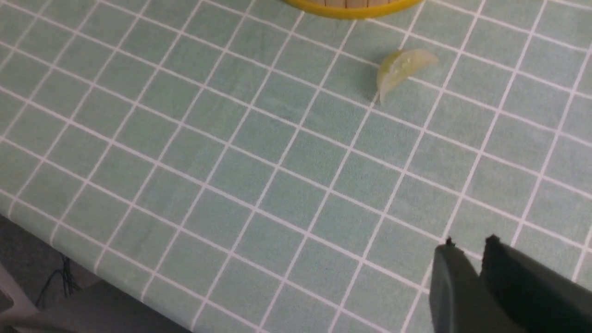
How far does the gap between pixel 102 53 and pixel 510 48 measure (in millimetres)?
370

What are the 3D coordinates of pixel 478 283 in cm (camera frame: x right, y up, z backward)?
(3.6, -2.2, -8.6)

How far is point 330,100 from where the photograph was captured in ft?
1.196

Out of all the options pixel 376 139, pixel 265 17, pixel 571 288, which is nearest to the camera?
pixel 571 288

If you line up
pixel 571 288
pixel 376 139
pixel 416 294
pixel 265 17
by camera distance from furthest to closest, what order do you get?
1. pixel 265 17
2. pixel 376 139
3. pixel 416 294
4. pixel 571 288

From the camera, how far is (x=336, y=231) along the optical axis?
13.16 inches

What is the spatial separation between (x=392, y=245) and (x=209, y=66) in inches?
8.96

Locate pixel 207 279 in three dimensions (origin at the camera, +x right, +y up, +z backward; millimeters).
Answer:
(-77, -84, -334)

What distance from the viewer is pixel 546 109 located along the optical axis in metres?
0.344

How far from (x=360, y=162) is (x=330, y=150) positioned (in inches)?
1.07

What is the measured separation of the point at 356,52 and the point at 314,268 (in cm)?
19.2

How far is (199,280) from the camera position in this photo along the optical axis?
1.097 feet

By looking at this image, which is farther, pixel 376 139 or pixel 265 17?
pixel 265 17

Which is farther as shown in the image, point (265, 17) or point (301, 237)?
point (265, 17)

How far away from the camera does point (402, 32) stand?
0.376 m

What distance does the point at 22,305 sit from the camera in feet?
1.764

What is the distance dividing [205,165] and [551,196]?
0.279m

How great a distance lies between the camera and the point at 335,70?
37.2cm

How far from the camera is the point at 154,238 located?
0.347 m

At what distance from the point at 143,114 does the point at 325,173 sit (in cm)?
17.4

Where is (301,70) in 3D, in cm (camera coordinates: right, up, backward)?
(-0.3, 9.3, -37.5)

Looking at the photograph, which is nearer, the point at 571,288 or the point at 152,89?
the point at 571,288

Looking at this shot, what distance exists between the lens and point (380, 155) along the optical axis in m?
0.347
